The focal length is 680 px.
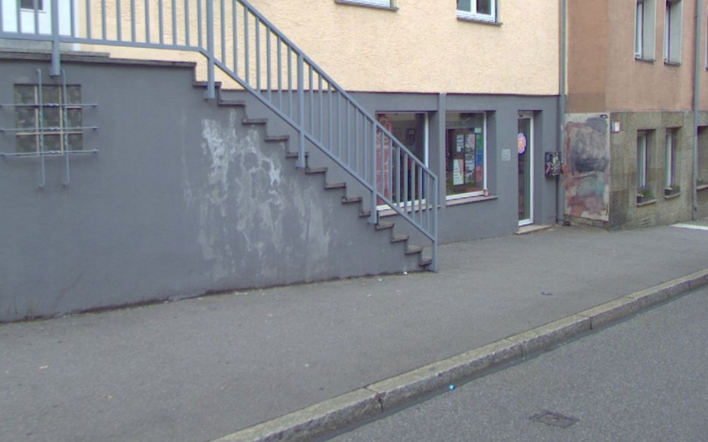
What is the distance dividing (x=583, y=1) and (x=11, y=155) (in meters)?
11.9

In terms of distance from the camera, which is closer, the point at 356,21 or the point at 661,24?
the point at 356,21

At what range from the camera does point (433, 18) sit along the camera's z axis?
10858mm

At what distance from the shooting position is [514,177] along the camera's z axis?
42.6 feet

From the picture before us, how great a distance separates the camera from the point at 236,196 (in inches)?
264

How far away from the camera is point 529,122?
13.9 metres

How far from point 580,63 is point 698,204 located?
6.41m

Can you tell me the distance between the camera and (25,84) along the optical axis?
16.6 ft

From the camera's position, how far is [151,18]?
715 cm

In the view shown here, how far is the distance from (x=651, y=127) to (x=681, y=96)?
1.85 meters

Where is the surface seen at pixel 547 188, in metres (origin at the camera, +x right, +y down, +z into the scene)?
(3.73, -0.62, 13.97)

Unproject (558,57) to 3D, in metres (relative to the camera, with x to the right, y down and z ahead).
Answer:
(3.96, -3.10, 13.82)

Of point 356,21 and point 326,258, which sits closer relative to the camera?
point 326,258

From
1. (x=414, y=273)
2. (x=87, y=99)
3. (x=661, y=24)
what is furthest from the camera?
(x=661, y=24)

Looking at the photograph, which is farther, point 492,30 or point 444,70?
point 492,30

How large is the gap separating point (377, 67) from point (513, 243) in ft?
12.4

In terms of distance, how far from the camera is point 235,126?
6.57m

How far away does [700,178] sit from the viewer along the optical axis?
1831 cm

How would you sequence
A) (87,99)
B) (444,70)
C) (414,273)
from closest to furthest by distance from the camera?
(87,99) → (414,273) → (444,70)

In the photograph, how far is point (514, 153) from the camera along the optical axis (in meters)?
13.0

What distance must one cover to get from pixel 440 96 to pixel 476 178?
2.01m

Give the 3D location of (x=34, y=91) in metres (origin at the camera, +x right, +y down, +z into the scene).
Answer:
(-2.54, -0.98, 5.10)

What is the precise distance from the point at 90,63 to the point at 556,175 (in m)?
10.7
